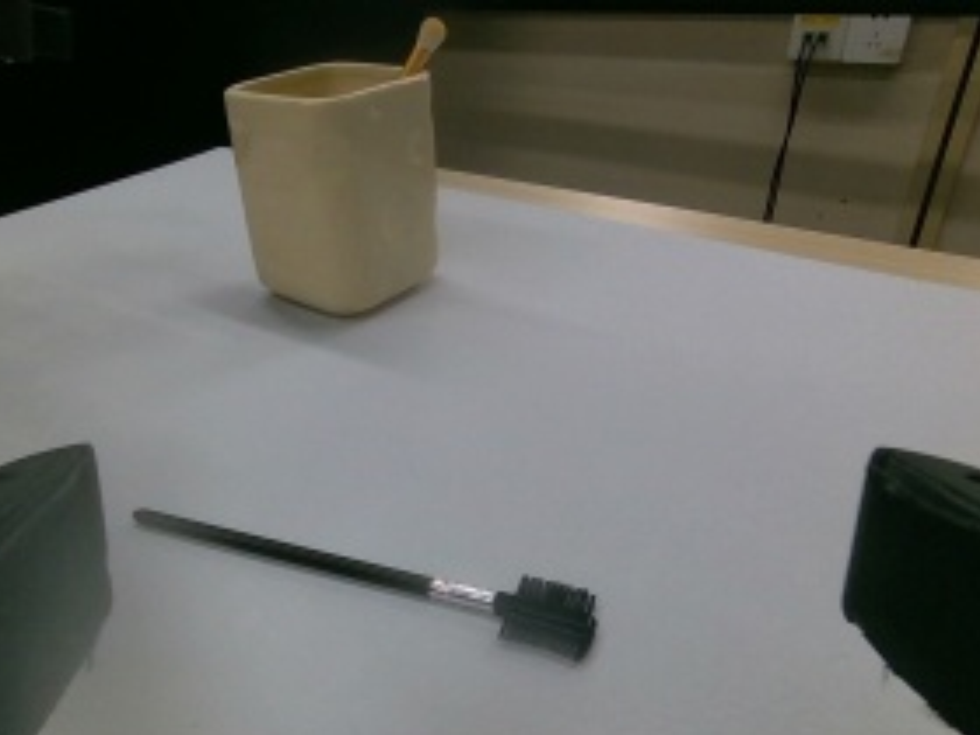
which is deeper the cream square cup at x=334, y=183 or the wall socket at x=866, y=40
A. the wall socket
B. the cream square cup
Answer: A
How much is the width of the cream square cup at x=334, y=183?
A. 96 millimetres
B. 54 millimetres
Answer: A
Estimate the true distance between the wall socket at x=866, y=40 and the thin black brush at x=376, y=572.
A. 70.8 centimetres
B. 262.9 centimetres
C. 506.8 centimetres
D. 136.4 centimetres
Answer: D
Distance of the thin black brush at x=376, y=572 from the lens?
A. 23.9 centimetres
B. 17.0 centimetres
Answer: A
